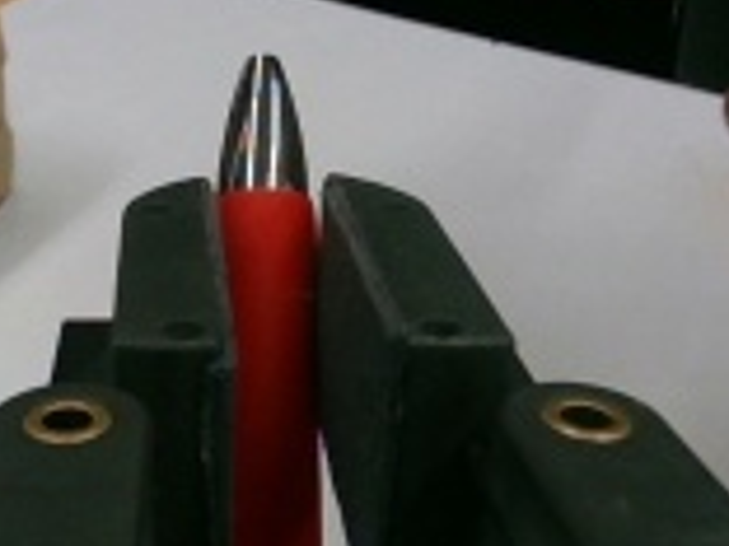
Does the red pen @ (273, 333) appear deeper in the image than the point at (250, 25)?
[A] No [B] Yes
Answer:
A
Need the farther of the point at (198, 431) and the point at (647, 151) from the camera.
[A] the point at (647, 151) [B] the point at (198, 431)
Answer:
A
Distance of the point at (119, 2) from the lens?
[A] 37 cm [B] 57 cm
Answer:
B
